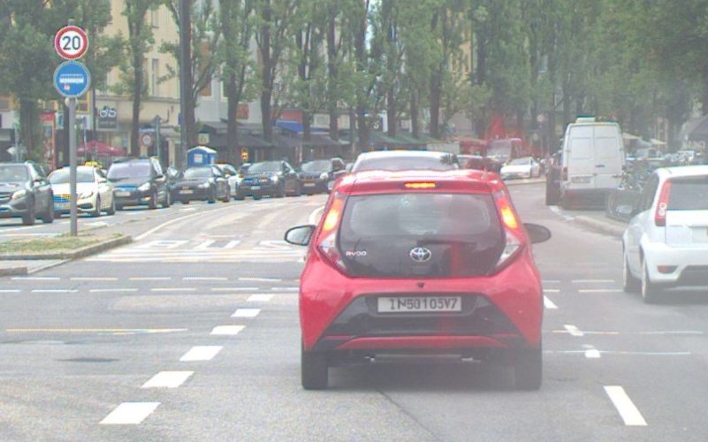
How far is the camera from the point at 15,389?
2031 cm

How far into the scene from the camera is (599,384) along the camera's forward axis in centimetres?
2085

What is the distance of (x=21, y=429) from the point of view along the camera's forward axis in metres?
17.5

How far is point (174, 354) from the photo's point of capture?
24.3 metres

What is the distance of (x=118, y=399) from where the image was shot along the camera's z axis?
768 inches

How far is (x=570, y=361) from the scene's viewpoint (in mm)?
23293

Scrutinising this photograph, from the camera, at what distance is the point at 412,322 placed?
19.4 metres

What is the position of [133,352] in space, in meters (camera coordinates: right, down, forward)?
(-1.79, 1.06, 24.56)

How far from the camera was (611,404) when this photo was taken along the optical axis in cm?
1913

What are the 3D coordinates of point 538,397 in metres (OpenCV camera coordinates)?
(1.20, 1.14, 19.65)

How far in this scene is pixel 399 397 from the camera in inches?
770
